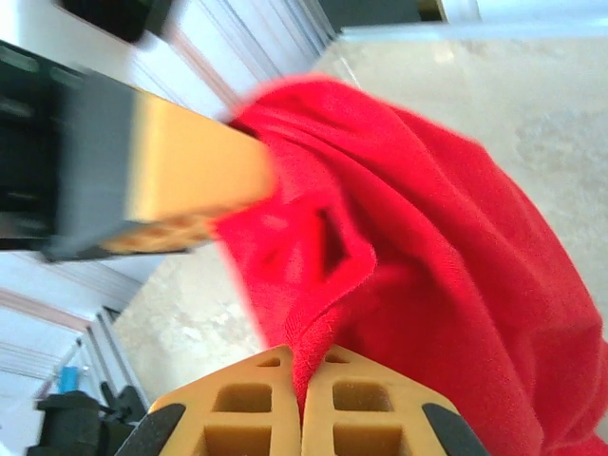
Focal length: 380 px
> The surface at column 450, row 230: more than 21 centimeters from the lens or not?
No
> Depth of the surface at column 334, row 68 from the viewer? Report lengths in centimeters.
About 71.3 centimeters
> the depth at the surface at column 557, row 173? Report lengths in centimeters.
About 38.3 centimeters
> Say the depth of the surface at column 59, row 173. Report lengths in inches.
About 5.0 inches
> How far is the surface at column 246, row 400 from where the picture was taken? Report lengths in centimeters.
About 7.3 centimeters
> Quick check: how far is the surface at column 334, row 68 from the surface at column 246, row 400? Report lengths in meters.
About 0.725 meters
